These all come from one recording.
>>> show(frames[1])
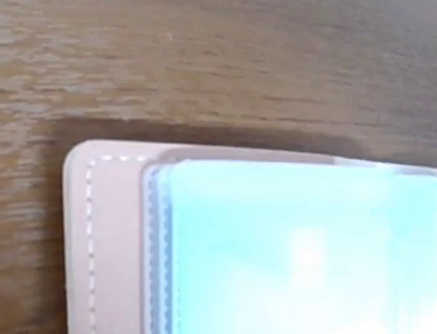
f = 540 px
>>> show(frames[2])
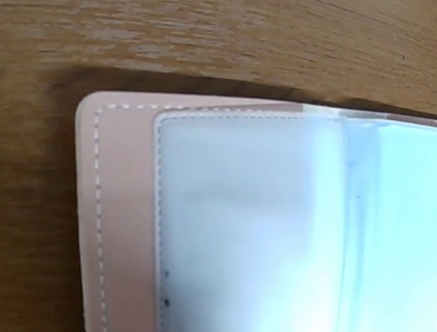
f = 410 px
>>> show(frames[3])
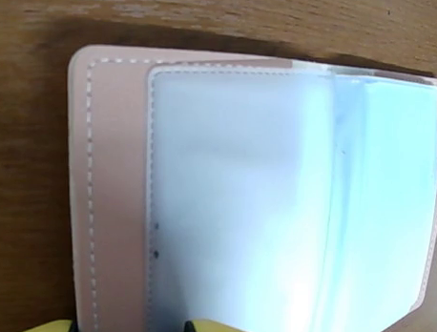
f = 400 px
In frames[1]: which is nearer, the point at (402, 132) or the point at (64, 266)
the point at (64, 266)
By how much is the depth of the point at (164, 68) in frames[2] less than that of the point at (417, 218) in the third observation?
5.8 centimeters
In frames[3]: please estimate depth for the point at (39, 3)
7.4 centimeters
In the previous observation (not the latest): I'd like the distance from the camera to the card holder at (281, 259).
10.0 centimeters
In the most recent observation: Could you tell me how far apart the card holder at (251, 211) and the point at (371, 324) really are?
9.1 centimeters
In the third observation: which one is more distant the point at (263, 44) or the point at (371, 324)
the point at (371, 324)
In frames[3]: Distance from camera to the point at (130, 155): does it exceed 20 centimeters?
nope
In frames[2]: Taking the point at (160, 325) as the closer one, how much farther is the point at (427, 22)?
6.0 centimeters
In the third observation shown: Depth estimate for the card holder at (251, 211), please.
10.0 centimeters
